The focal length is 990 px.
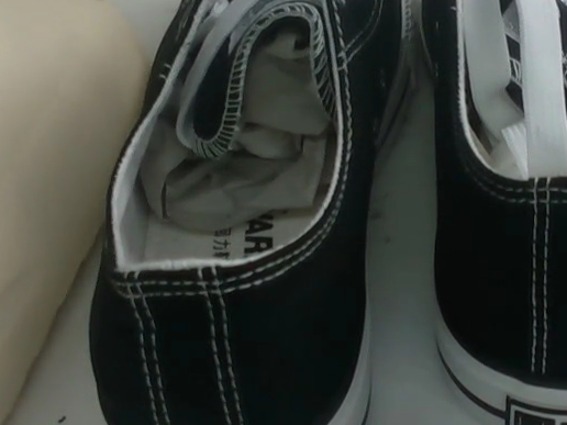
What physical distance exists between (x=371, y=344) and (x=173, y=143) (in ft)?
0.272

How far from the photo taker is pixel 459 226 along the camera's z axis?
237 mm

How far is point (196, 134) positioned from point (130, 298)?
0.075 meters

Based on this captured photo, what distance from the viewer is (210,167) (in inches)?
11.02

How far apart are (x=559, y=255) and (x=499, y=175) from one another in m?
0.023

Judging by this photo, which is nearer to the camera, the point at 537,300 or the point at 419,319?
the point at 537,300

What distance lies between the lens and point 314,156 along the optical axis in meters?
0.286

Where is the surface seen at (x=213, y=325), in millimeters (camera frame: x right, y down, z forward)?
(-14, 24, 212)

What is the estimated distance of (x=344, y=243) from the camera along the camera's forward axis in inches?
9.42

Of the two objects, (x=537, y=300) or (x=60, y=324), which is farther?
(x=60, y=324)

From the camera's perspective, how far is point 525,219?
215 millimetres

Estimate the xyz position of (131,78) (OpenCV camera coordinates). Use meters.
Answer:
(-0.051, -0.045, 0.344)

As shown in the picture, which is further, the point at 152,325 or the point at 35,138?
the point at 35,138

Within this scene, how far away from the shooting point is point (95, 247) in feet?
1.070

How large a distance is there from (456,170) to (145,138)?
78 millimetres

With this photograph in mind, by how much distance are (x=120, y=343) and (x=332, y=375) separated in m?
0.052

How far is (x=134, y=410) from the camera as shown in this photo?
227mm

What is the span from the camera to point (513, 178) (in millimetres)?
217

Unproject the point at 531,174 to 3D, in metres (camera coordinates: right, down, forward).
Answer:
(0.058, -0.009, 0.230)

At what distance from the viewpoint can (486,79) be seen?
0.253 m

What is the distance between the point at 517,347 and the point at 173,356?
0.081 meters
